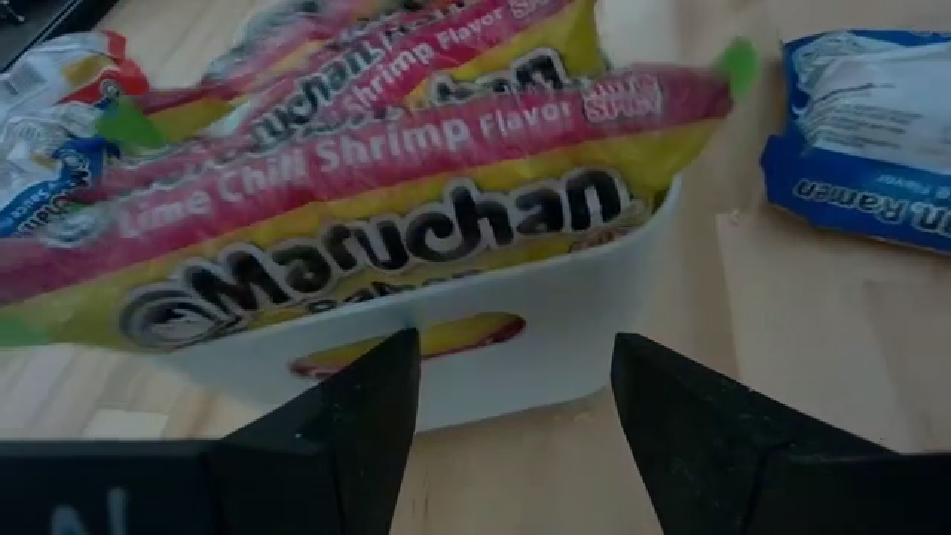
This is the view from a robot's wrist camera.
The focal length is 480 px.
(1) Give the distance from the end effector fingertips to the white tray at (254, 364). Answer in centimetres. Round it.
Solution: It measures 6 centimetres.
